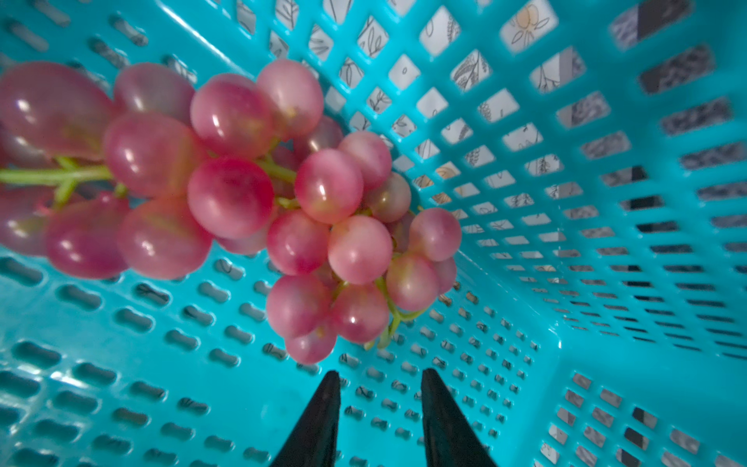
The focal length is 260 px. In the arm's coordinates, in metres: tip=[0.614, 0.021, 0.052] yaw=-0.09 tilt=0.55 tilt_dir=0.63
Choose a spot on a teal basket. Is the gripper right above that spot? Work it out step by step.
Teal basket: pixel (582, 339)
Spot straight below the gripper: (353, 345)
Offset right in the picture: about 0.136 m
Offset up in the picture: about -0.018 m, after correcting for the viewing angle (in raw pixels, the point is above the landing spot)
Picture right, in the arm's axes = (cos(yaw), sin(yaw)) = (cos(-0.09), sin(-0.09)) = (0.996, -0.090)
Picture up, in the arm's axes = (-sin(yaw), cos(yaw)) = (0.090, 0.996)
Move = offset right * picture right + offset up * picture up = 0.136 * (0.996, -0.090) + (-0.018) * (0.090, 0.996) = (0.134, -0.030) m
Goal = tip + move = (0.614, 0.021) + (0.134, -0.030) = (0.748, -0.009) m
Length of the move = sqrt(0.134^2 + (-0.030)^2) = 0.137 m
Lined up (within 0.02 m)? 0.137 >= 0.02, so no
